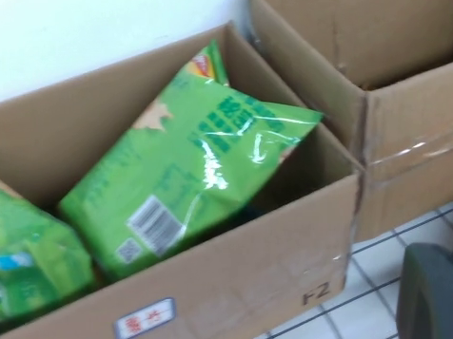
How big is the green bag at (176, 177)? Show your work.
Actual size ≈ 16.3 cm
Edge pixels: (99, 263), (249, 97)
Apparent size = √((249 - 99)² + (263 - 97)²) = 224 px
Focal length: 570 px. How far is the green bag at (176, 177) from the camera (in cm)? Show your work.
Distance = focal length · actual size / apparent size = 570 · 16.3 / 224 = 41.5 cm
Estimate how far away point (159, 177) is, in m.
0.421
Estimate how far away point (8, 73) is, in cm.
46.5
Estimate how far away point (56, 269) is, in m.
0.346
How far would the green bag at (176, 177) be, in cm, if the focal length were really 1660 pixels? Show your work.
Distance = focal length · actual size / apparent size = 1660 · 16.3 / 224 = 120.8 cm
